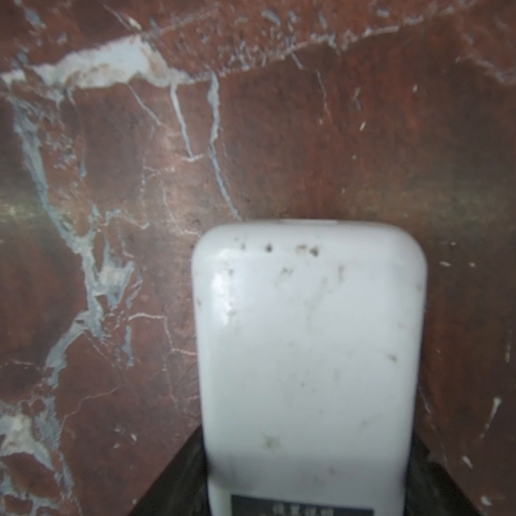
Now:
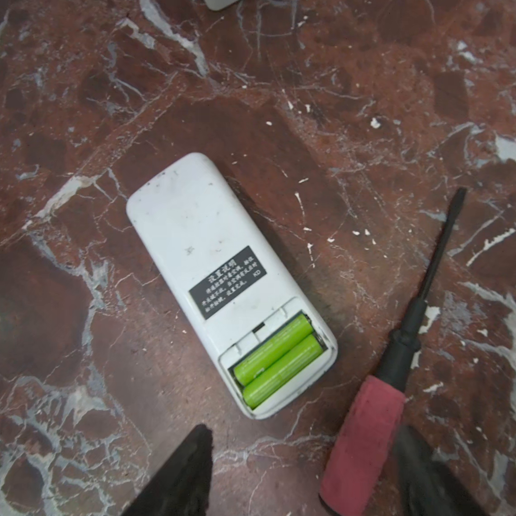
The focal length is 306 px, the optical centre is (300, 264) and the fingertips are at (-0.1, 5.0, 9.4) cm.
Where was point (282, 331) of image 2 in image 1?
out of view
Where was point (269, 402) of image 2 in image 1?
out of view
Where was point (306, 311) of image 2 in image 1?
out of view
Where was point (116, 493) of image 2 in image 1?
out of view
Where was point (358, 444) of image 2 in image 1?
out of view
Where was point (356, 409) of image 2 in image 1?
out of view
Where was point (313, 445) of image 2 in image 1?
out of view
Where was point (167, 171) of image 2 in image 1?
[327, 247]
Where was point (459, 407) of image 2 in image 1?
out of view
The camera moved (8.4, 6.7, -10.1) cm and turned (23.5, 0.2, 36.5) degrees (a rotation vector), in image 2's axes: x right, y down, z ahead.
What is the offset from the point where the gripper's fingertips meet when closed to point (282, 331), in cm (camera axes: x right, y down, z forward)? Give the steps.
Match in image 1: out of view, so can't triangulate
Estimated depth ≈ 15.2 cm
Right of the camera ≈ -0.9 cm
Down from the camera ≈ 3.1 cm
Offset = (right, down, depth) − fingertips = (-0.9, 3.1, 15.2) − (-0.1, 5.0, 9.4) = (-0.8, -1.9, 5.8) cm
Is that point where the fingertips would close? no
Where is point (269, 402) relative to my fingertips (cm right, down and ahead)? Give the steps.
Match in image 1: out of view, so can't triangulate
Estimated depth ≈ 14.4 cm
Right of the camera ≈ -1.4 cm
Down from the camera ≈ 6.1 cm
Offset = (right, down, depth) − fingertips = (-1.4, 6.1, 14.4) − (-0.1, 5.0, 9.4) = (-1.3, 1.1, 5.0) cm
Is that point where the fingertips would close? no
